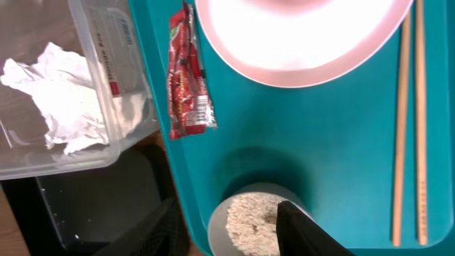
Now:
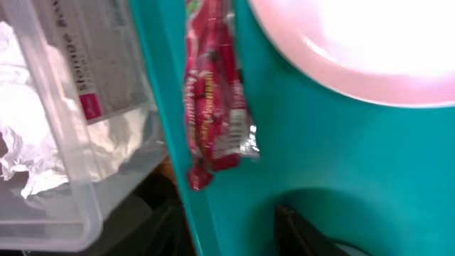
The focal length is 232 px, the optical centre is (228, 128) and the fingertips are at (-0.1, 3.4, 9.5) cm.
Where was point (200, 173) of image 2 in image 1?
[176, 131]
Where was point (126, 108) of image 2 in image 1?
[133, 92]
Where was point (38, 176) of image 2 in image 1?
[74, 141]
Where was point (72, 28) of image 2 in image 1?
[105, 47]
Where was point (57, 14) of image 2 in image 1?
[98, 40]
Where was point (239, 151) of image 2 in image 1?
[204, 123]
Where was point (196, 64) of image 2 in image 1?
[174, 66]
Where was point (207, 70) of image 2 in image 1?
[180, 69]
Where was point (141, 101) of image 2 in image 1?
[141, 89]
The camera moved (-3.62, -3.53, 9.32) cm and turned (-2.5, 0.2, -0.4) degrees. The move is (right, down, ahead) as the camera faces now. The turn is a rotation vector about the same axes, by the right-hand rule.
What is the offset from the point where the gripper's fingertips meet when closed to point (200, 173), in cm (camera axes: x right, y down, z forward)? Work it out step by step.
Match in image 1: (176, 131)
Lens distortion: small
With the camera's turn undone = (176, 131) rotated by (2.5, -0.2, 0.4) degrees = (175, 121)
Shift in y = 121 - 173 = -52 px
Pixels from centre = 121 - 128 = -7 px
Depth = (focal length × move down - pixels from centre × move ahead) / shift = (232 × (-3.53) - (-7) × 9.32) / (-52) = (-818.96 - (-65.24)) / (-52) = -753.72 / (-52) = 14.5 cm
Right of the camera = (x - centre x) × depth / focal length = (200 - 228) × 14.5 / 232 = -1.8 cm
Down from the camera = (y - centre y) × depth / focal length = (173 - 128) × 14.5 / 232 = 2.8 cm
From the fingertips = (right, down, depth) - fingertips = (-1.8, 2.8, 14.5) - (-0.1, 3.4, 9.5) = (-1.7, -0.6, 5.0) cm
If I closed now, would that point be between the fingertips? no
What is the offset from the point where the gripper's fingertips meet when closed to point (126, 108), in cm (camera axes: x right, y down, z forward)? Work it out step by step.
Match in image 1: (133, 92)
Lens distortion: small
With the camera's turn undone = (133, 92) rotated by (2.5, -0.2, 0.4) degrees = (132, 81)
Shift in y = 81 - 108 = -27 px
Pixels from centre = 81 - 128 = -47 px
Depth = (focal length × move down - pixels from centre × move ahead) / shift = (232 × (-3.53) - (-47) × 9.32) / (-27) = (-818.96 - (-438.04)) / (-27) = -380.92 / (-27) = 14.1 cm
Right of the camera = (x - centre x) × depth / focal length = (126 - 228) × 14.1 / 232 = -6.2 cm
Down from the camera = (y - centre y) × depth / focal length = (108 - 128) × 14.1 / 232 = -1.2 cm
From the fingertips = (right, down, depth) - fingertips = (-6.2, -1.2, 14.1) - (-0.1, 3.4, 9.5) = (-6.1, -4.6, 4.6) cm
If I closed now, would that point be between the fingertips? no
